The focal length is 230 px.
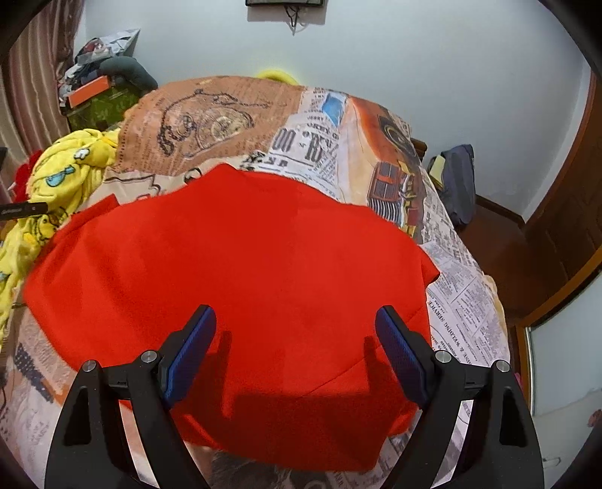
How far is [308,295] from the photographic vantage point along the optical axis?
0.154 meters

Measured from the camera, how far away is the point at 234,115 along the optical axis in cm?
44.7

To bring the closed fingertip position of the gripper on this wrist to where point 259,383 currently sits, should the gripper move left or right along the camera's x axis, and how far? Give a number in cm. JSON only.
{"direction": "left", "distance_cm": 2.0}

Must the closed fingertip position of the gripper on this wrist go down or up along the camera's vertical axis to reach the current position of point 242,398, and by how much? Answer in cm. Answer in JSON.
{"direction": "down", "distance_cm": 4.7}

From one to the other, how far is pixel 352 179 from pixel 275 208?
21.6 centimetres

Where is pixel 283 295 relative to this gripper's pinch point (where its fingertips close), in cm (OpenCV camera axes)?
(-0.8, -0.5, 2.3)

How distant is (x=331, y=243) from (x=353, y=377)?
10.3 cm

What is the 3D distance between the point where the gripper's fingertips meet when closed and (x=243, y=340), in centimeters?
3.7

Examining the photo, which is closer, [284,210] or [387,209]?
[284,210]

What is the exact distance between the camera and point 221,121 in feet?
1.429

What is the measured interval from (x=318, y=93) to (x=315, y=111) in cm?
16.1

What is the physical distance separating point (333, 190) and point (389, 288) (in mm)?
202

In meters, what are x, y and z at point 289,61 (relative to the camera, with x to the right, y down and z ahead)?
(-0.021, -0.989, 0.918)

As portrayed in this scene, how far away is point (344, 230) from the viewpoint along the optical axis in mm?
189

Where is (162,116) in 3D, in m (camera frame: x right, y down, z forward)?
(-0.296, -0.299, 0.395)

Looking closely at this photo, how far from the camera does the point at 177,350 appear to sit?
71 mm

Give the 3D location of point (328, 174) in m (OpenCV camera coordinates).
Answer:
(0.058, -0.121, 0.358)

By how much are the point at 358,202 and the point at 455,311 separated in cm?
21.5

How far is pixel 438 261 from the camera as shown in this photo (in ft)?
0.816

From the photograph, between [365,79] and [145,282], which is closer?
[145,282]

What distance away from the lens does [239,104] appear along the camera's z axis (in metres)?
0.461

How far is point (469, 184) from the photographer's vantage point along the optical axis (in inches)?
39.17

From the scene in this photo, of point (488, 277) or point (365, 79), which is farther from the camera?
point (365, 79)

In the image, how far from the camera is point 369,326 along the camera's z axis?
0.460 ft

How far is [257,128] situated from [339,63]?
0.913m

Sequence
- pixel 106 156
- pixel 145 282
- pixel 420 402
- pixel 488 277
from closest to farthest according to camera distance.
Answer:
pixel 420 402 < pixel 145 282 < pixel 488 277 < pixel 106 156

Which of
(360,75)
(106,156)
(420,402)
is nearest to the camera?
(420,402)
